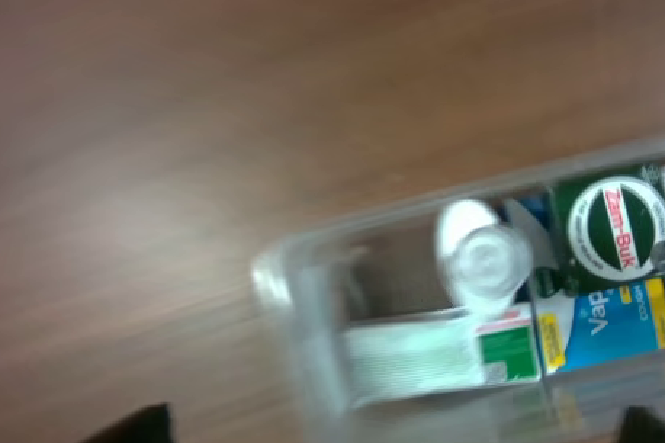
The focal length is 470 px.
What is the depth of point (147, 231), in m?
0.36
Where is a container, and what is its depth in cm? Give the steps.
Position in the image: (349, 273)
Edge pixels: (552, 161), (614, 426)
Size in the image = √((614 - 552)² + (426 - 161)²) = 272 px
True size ≈ 19.1 cm
Distance from the camera = focal length · true size / size in the image = 470 · 19.1 / 272 = 33.0 cm
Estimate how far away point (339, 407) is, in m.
0.35
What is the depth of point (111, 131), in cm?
36.1
